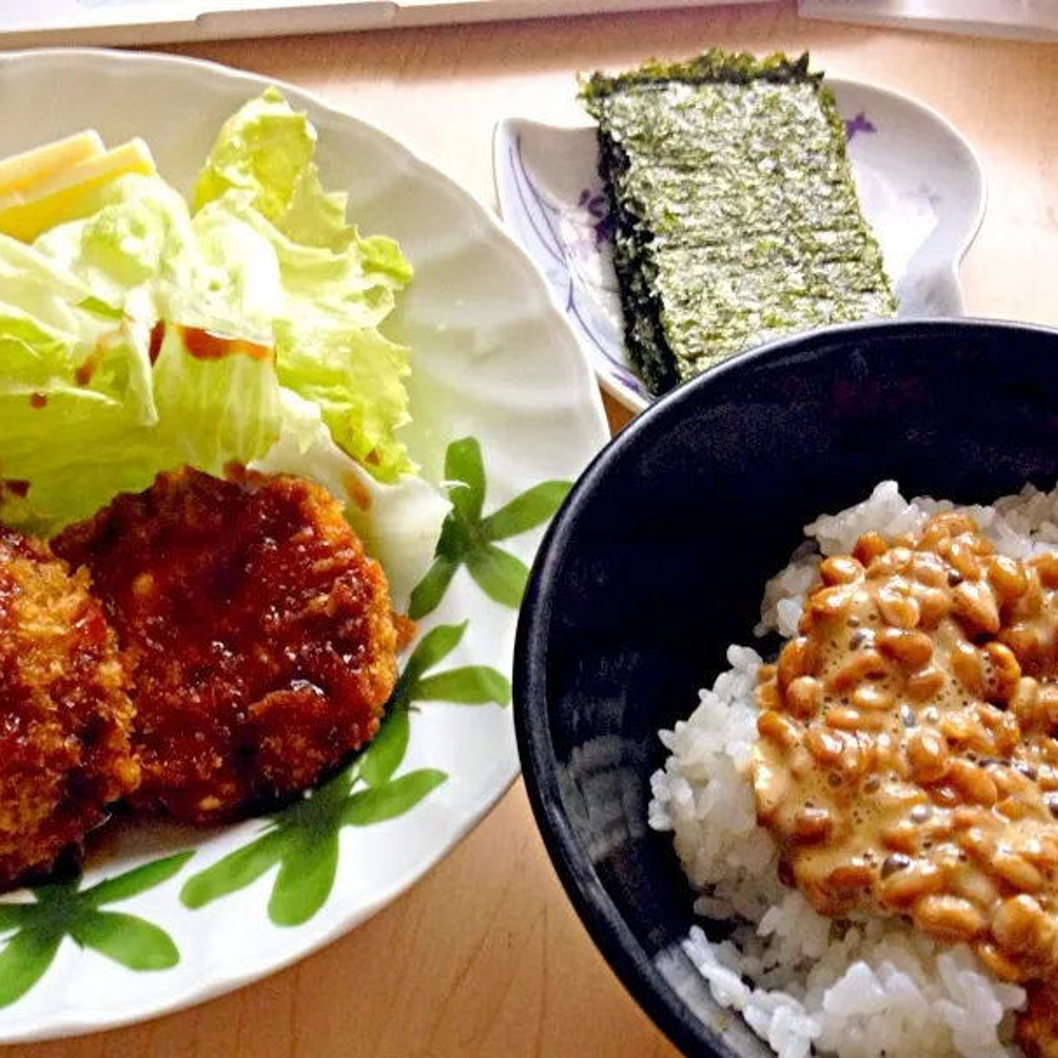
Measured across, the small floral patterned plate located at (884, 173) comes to 0.131m.
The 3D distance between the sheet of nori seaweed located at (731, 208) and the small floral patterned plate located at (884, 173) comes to 0.055m.
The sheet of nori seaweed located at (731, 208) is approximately 0.065m in width.
